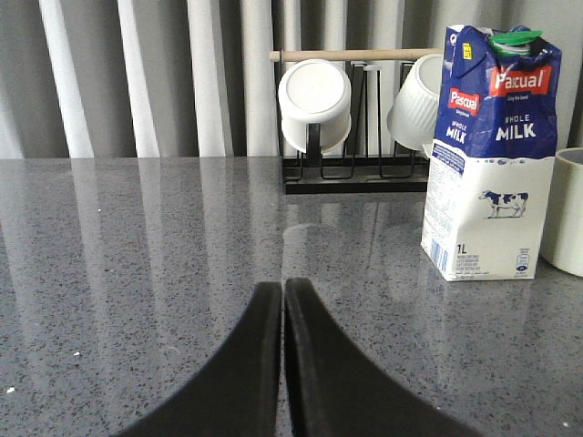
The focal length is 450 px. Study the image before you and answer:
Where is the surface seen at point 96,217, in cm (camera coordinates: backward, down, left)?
(-52.1, 2.2, 22.7)

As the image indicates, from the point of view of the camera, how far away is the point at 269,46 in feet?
2.364

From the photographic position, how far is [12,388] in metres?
0.269

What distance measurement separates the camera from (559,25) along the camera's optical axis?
27.95 inches

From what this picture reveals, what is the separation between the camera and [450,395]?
25.8cm

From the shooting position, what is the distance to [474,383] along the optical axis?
26.7 cm

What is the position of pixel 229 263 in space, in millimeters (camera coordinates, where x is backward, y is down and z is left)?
(-410, 60, 58)

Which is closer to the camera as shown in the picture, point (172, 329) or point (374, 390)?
point (374, 390)

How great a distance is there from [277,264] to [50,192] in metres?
0.378

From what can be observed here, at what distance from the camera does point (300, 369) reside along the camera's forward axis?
0.078m

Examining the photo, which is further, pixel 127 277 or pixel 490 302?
pixel 127 277

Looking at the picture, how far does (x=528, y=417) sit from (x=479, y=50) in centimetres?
24.1

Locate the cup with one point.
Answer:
(570, 211)

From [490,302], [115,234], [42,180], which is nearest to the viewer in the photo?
[490,302]

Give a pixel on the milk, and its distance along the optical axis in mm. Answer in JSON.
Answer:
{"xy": [493, 155], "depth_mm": 327}

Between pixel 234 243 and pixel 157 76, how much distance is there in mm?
409

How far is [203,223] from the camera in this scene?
498mm

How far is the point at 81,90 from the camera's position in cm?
73.1

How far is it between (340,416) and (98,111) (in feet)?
2.600
